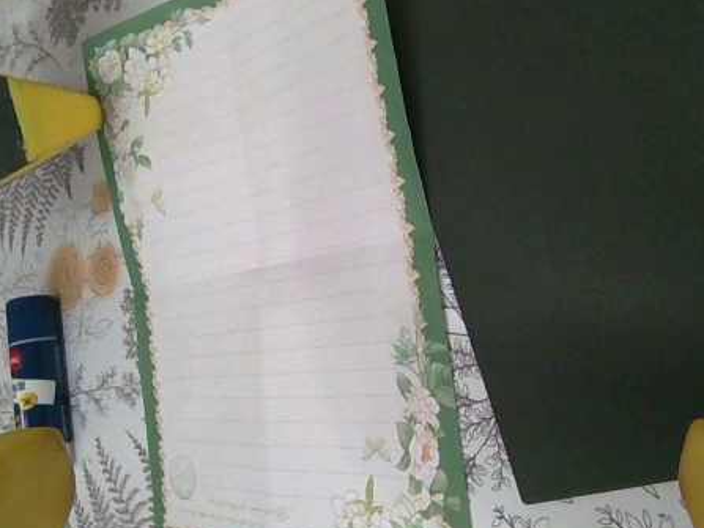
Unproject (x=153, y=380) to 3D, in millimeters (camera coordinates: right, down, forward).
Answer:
(-95, 56, 302)

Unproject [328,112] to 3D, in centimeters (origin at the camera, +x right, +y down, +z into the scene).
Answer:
(-0.9, -5.8, 23.3)

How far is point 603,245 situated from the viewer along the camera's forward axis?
6.63 inches

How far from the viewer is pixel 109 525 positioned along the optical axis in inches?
12.79

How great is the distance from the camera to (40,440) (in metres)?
0.09

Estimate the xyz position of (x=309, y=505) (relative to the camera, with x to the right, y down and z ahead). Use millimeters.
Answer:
(-16, 91, 239)

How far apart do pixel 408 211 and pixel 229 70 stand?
0.384ft

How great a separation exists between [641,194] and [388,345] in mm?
97

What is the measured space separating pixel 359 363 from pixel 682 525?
109 mm

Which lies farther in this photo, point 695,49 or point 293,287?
point 293,287

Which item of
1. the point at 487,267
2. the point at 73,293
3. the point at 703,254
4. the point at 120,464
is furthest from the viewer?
the point at 73,293

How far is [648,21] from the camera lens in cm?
16.0

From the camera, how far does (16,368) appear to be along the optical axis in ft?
1.11

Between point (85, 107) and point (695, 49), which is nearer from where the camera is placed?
point (695, 49)

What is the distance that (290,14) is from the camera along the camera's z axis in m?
0.25

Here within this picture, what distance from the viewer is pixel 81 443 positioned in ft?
1.13

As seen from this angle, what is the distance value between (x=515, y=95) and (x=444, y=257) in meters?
0.06

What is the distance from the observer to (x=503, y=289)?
7.37 inches

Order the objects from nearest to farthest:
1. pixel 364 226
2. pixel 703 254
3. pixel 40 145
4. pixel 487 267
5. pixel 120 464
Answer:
pixel 703 254 → pixel 487 267 → pixel 364 226 → pixel 40 145 → pixel 120 464

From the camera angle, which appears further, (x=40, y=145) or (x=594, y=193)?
(x=40, y=145)

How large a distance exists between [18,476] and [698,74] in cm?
16.9

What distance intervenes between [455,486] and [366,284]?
2.86 inches

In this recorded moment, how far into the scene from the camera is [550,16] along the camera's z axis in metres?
0.18
